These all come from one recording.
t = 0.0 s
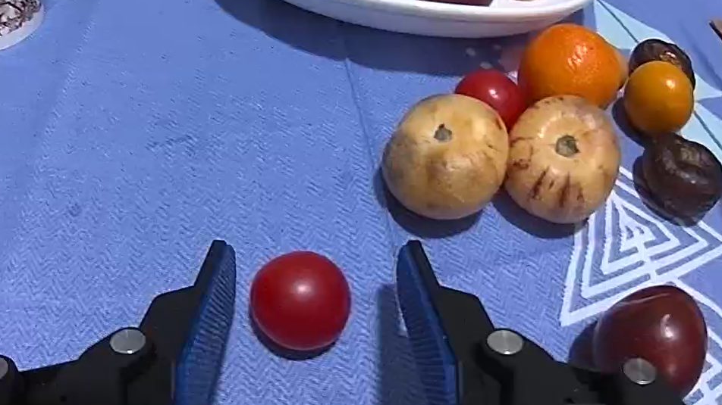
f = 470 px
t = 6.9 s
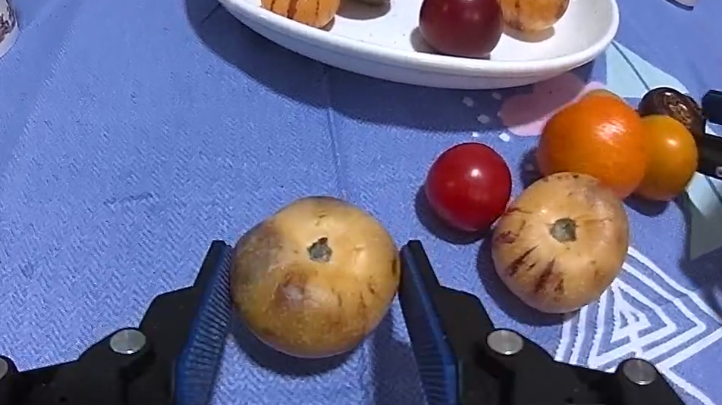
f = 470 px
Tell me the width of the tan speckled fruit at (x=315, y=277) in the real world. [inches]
1.6
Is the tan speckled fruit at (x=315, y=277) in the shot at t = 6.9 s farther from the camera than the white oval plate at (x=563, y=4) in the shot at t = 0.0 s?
no
